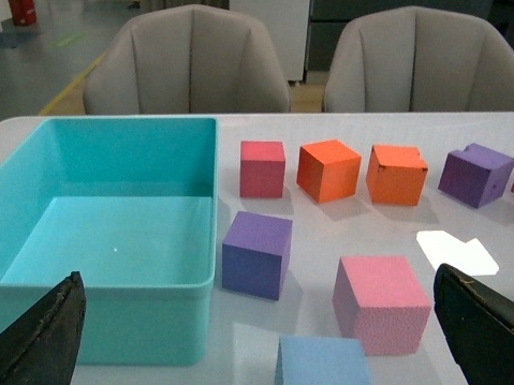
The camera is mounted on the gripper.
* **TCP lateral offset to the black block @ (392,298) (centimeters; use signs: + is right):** No black block in view.
* **paler blue block pixel:** (324,382)
